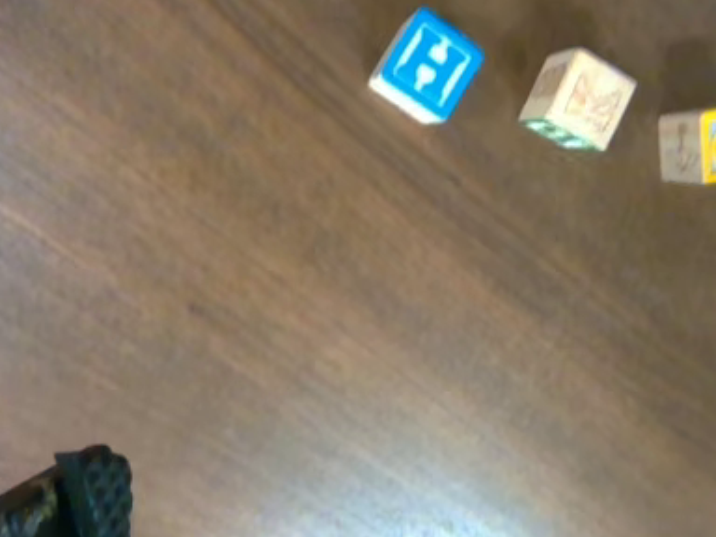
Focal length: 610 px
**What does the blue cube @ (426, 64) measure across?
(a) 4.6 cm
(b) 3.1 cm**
(b)

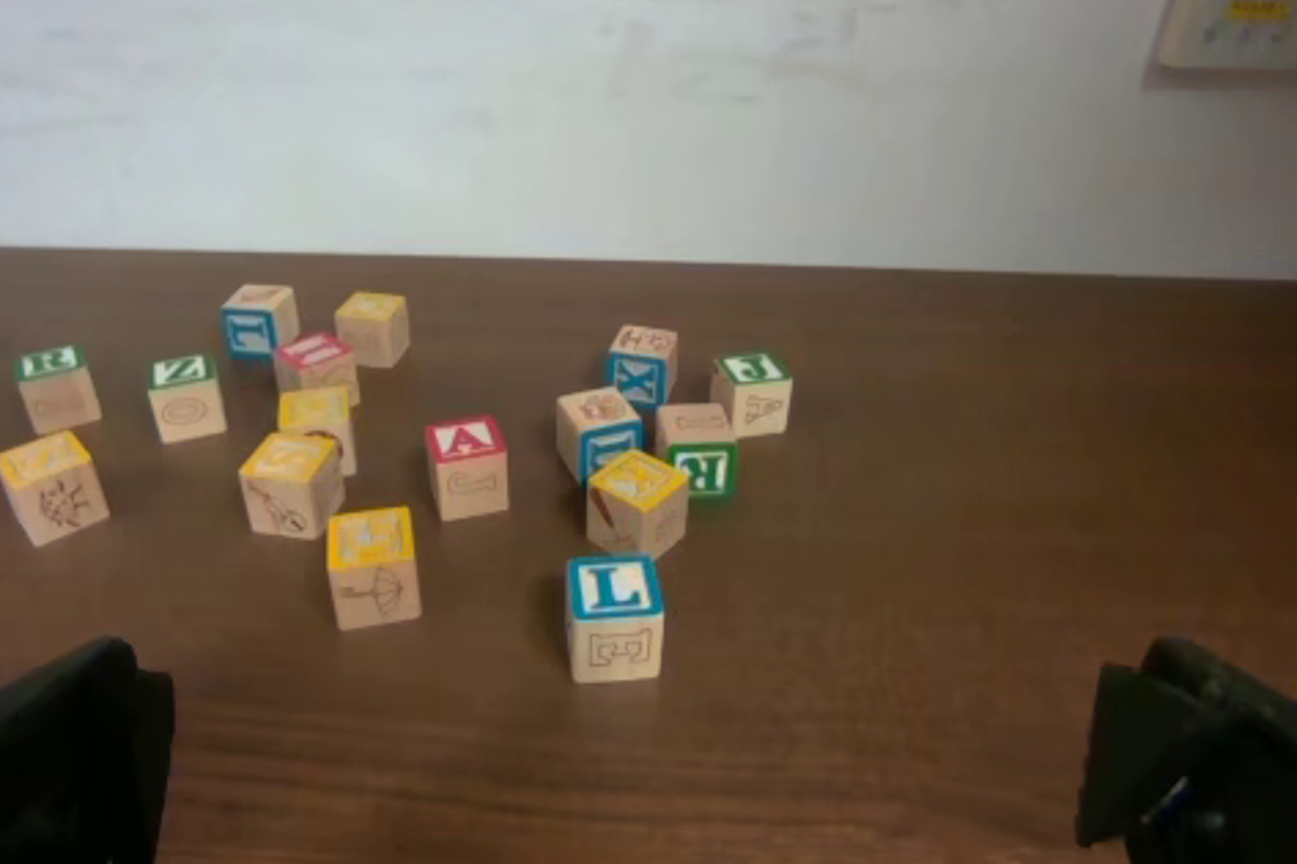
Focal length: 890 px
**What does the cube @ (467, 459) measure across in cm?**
3.1 cm.

